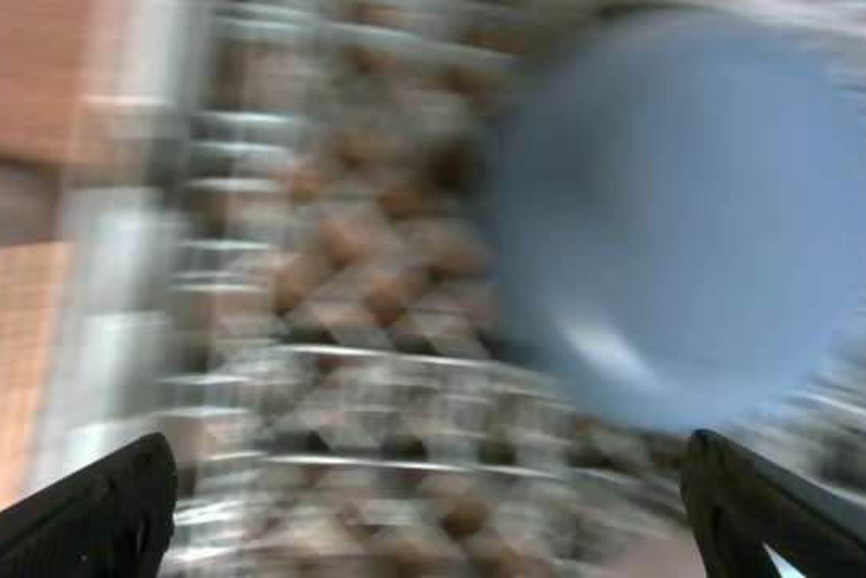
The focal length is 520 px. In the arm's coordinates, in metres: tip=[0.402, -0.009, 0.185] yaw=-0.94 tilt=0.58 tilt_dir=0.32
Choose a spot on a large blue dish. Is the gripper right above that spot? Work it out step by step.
Large blue dish: pixel (696, 209)
Going straight down, the gripper lands at: (349, 392)
Offset right in the picture ≈ 0.129 m
Offset up in the picture ≈ 0.079 m
Picture right, in the arm's axes = (cos(yaw), sin(yaw)) = (cos(-0.94), sin(-0.94)) = (0.590, -0.808)
Picture up, in the arm's axes = (-sin(yaw), cos(yaw)) = (0.808, 0.590)
Move = offset right × picture right + offset up × picture up = 0.129 × (0.590, -0.808) + 0.079 × (0.808, 0.590) = (0.140, -0.058) m
New position = tip + move = (0.402, -0.009) + (0.140, -0.058) = (0.542, -0.067) m
Length of the move = √(0.140² + (-0.058)²) = 0.152 m
Lined up (within 0.02 m)? 0.152 ≥ 0.02, so no
